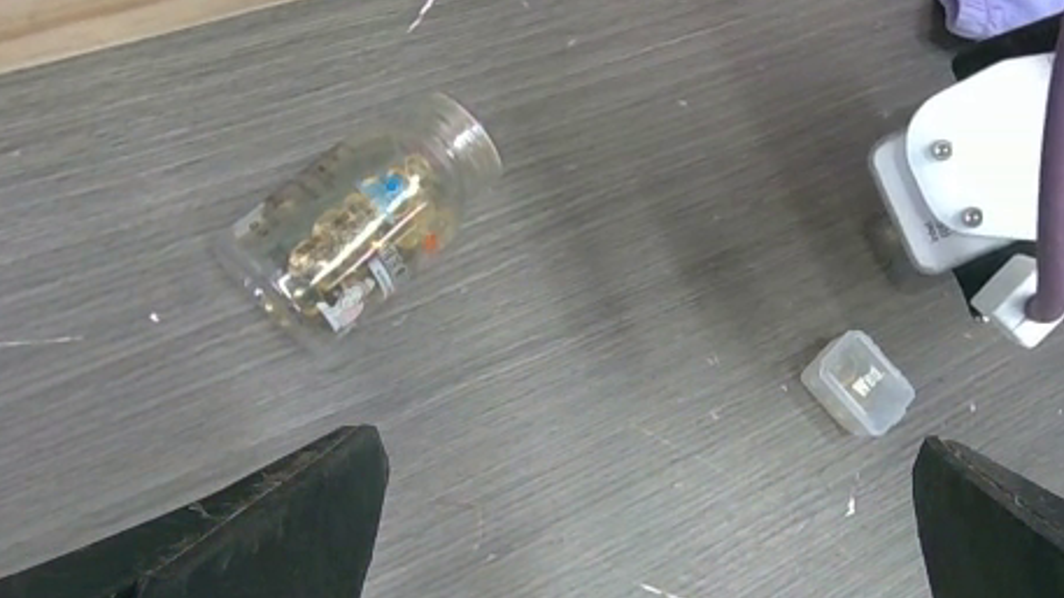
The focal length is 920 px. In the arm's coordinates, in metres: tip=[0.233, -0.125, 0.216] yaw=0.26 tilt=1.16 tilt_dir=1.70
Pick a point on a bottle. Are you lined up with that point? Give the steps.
Bottle: at (341, 236)
Going straight down, the gripper lands at: (481, 525)
Offset right in the picture ~ -0.058 m
Offset up in the picture ~ 0.086 m
Picture right, in the arm's axes = (cos(yaw), sin(yaw)) = (cos(0.26), sin(0.26)) = (0.966, 0.257)
Picture up, in the arm's axes = (-sin(yaw), cos(yaw)) = (-0.257, 0.966)
Move = offset right * picture right + offset up * picture up = -0.058 * (0.966, 0.257) + 0.086 * (-0.257, 0.966) = (-0.078, 0.068) m
Goal = tip + move = (0.233, -0.125) + (-0.078, 0.068) = (0.155, -0.057) m
Distance to move = sqrt((-0.078)**2 + 0.068**2) = 0.103 m
Lined up (within 0.02 m)? 0.103 >= 0.02, so no
